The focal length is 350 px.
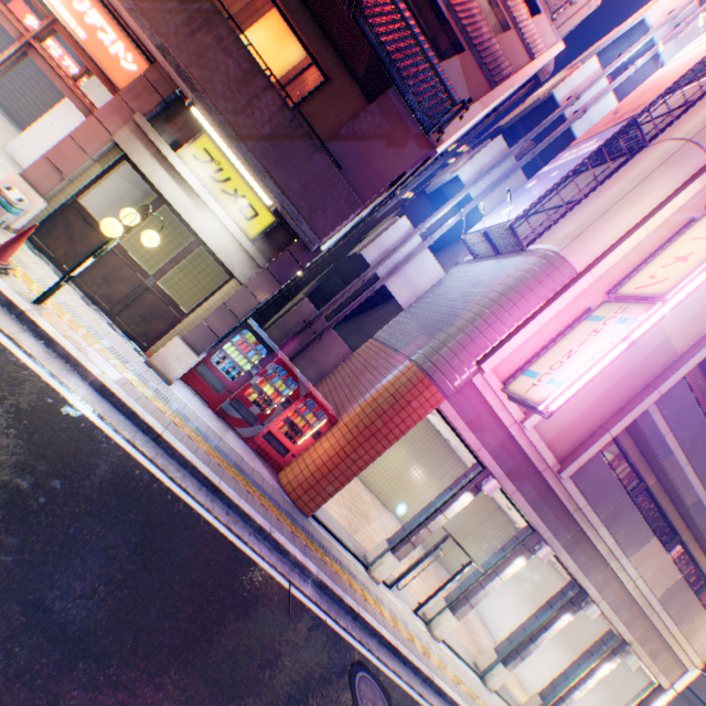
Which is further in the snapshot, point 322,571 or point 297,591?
point 322,571

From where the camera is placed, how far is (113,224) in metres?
5.33

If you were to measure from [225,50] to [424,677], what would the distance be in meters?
13.3

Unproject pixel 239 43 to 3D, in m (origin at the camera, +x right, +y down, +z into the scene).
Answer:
(-1.91, -5.23, 5.97)

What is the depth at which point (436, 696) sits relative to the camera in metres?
8.11

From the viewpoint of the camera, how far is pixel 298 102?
7.79 metres

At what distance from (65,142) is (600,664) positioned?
20.2m

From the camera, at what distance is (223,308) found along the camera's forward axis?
754 cm

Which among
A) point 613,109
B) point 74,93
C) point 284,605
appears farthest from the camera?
point 613,109

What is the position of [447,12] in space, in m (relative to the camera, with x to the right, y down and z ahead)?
(2.26, -8.15, 8.45)

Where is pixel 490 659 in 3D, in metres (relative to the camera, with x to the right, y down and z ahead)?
(4.35, 9.70, 11.19)

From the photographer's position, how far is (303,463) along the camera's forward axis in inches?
347

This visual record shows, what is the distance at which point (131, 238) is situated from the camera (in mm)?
9711

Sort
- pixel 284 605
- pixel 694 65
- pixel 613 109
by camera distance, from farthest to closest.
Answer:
pixel 613 109 > pixel 694 65 > pixel 284 605

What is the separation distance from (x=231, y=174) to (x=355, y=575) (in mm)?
9506

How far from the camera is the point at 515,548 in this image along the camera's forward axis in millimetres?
10406

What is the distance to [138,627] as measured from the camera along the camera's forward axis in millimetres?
3697

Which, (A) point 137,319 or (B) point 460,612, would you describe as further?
(B) point 460,612

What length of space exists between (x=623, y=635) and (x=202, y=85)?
18666 millimetres

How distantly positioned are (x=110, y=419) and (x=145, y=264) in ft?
19.4

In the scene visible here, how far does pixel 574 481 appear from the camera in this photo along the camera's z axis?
32.0 feet

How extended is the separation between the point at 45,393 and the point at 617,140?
593 inches

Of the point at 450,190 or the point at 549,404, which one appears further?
the point at 450,190
